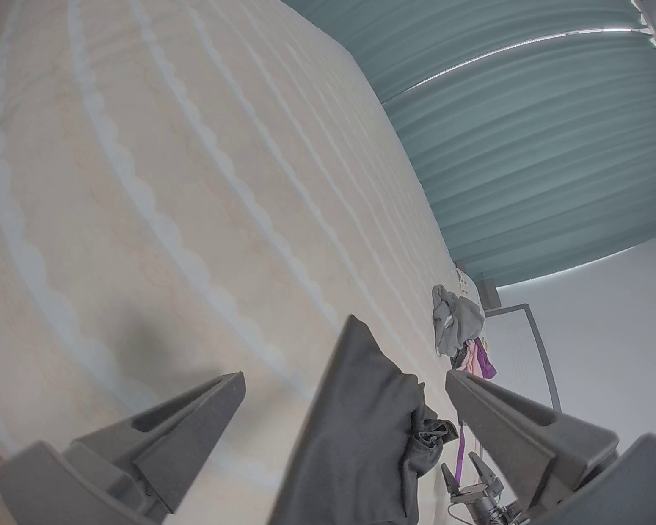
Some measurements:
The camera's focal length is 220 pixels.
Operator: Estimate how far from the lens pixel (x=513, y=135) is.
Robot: Seen from the camera, pixel (x=513, y=135) lies at a depth of 100.5 cm.
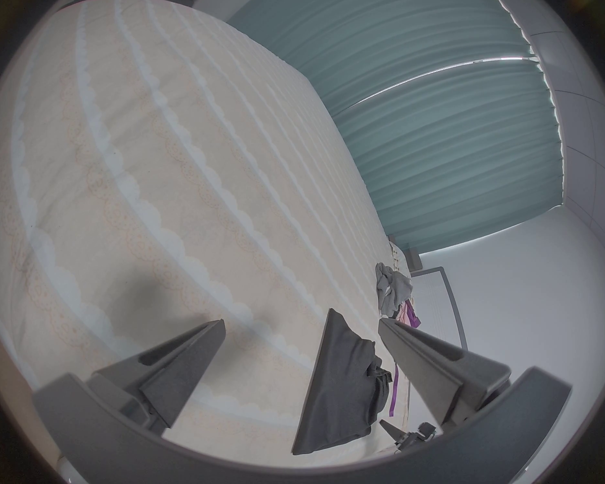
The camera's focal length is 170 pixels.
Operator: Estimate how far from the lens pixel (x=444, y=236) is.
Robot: Seen from the camera, pixel (x=444, y=236) lies at a depth of 151.0 cm.
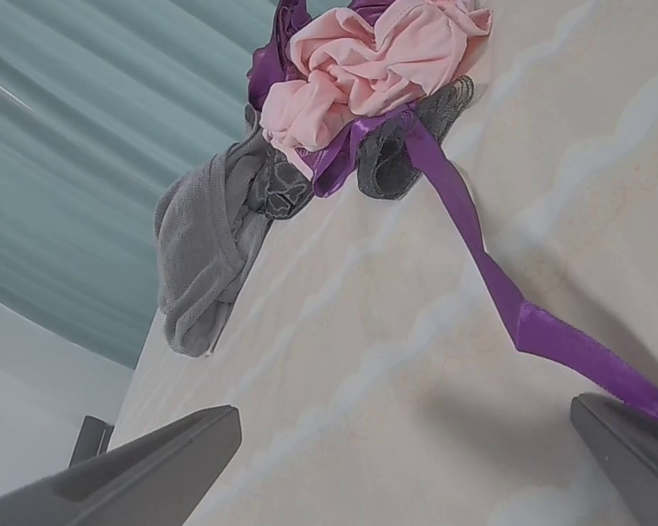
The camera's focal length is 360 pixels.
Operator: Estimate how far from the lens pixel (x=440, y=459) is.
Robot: Seen from the camera, pixel (x=440, y=459) lies at a depth of 10.3 cm.
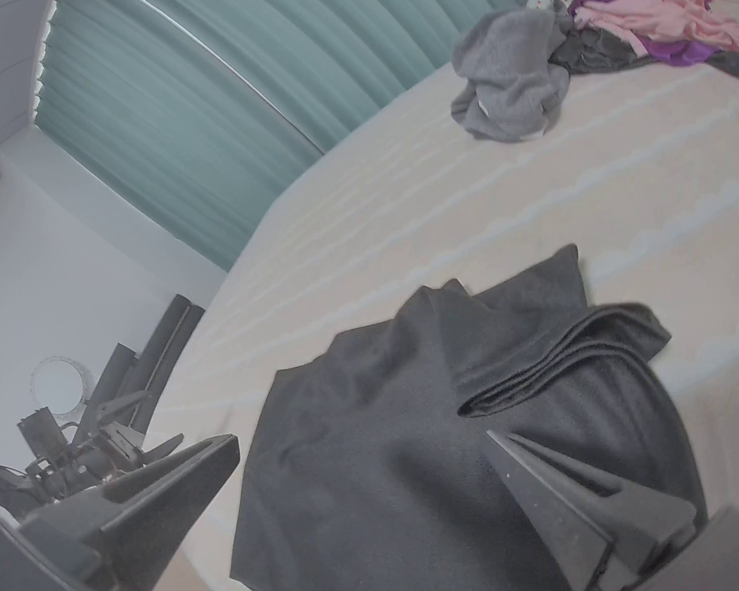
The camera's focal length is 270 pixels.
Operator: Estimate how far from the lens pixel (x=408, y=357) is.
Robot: Seen from the camera, pixel (x=408, y=357) lies at a depth of 16.6 cm.
